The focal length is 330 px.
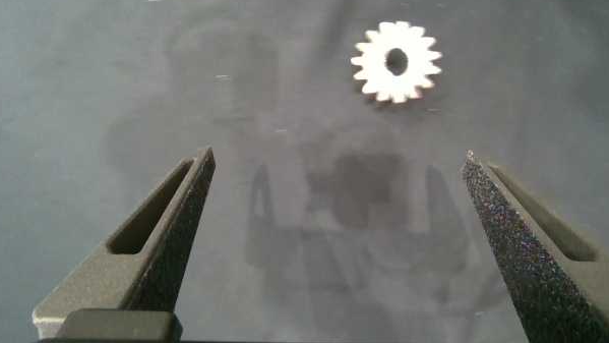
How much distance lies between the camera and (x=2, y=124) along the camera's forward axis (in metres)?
0.211

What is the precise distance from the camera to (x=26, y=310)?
213 millimetres

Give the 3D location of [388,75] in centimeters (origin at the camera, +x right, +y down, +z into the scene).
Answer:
(4.3, -4.9, 16.8)

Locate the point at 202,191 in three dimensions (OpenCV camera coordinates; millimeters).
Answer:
(-34, 7, 112)

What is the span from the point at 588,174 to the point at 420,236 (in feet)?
0.332

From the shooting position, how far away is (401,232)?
7.66 inches

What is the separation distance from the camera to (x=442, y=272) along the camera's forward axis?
7.60 inches

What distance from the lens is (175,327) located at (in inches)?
2.47

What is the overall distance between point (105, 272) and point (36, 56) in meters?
0.207

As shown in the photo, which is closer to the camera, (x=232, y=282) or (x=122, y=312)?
(x=122, y=312)

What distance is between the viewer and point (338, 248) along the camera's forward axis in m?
0.198

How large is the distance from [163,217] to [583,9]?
0.785ft

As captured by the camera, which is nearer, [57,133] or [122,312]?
[122,312]

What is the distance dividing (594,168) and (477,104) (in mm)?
75

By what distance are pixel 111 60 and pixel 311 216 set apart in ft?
0.513

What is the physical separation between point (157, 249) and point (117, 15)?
18.7cm

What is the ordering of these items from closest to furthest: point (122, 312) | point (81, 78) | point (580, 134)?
point (122, 312), point (580, 134), point (81, 78)

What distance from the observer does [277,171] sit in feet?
0.654

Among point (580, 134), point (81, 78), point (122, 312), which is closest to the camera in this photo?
point (122, 312)

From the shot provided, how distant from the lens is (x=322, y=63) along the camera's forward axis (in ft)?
0.640

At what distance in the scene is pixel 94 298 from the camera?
0.218ft

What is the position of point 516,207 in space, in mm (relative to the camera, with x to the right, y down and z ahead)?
(59, 10, 91)

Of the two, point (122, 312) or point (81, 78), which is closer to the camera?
point (122, 312)
